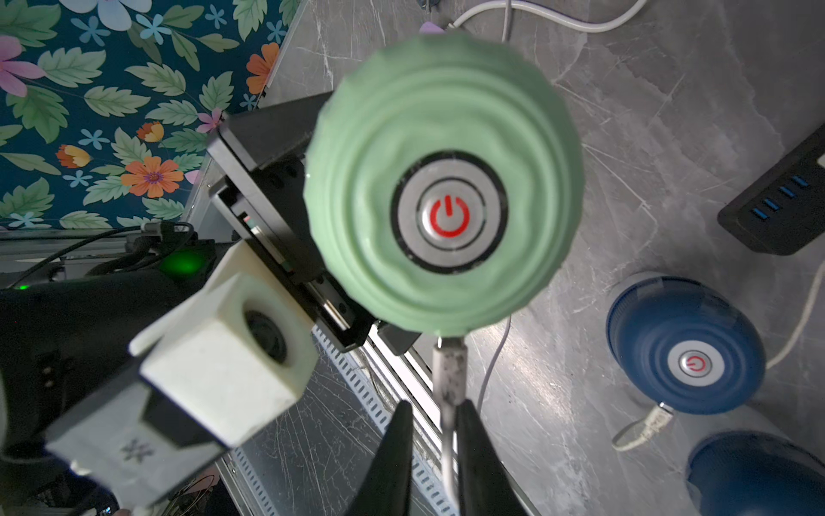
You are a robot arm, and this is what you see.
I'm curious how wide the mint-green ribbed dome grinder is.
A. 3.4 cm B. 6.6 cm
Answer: B
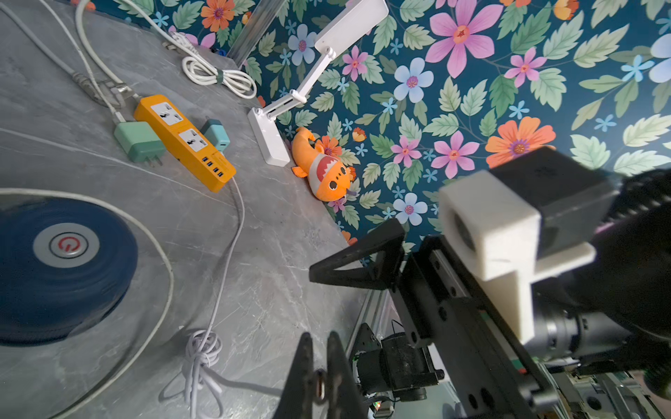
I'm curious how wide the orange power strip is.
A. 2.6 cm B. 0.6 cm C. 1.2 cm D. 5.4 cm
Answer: D
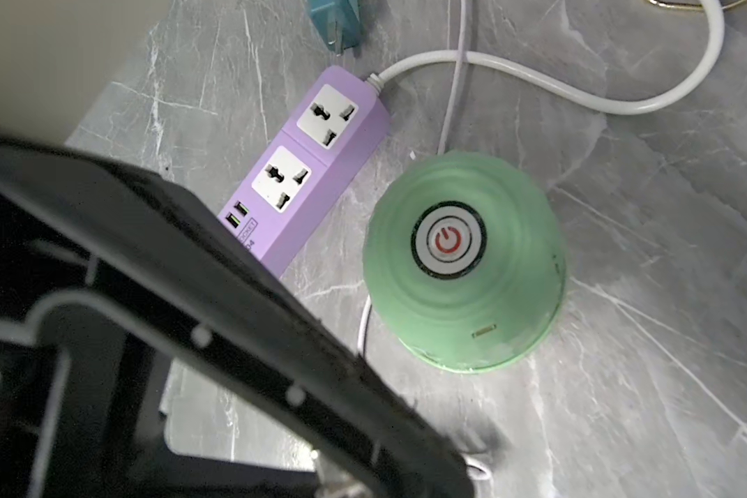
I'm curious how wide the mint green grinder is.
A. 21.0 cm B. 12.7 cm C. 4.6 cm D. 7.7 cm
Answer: D
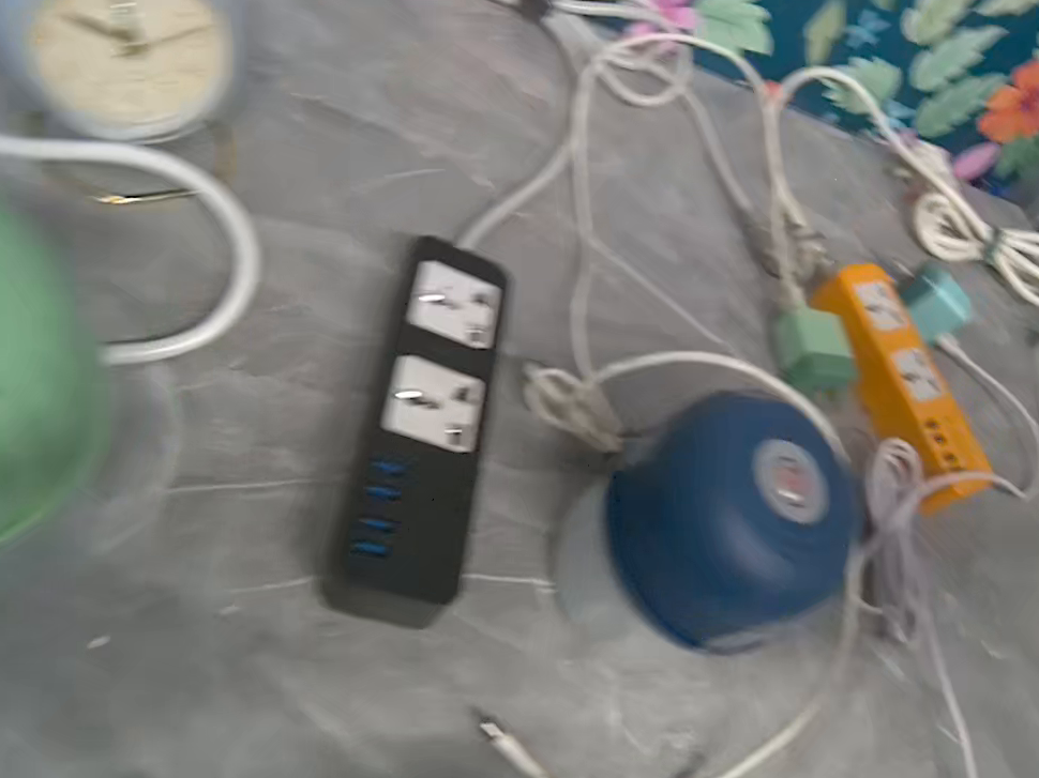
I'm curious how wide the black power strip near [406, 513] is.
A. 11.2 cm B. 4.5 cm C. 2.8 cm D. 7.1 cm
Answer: B
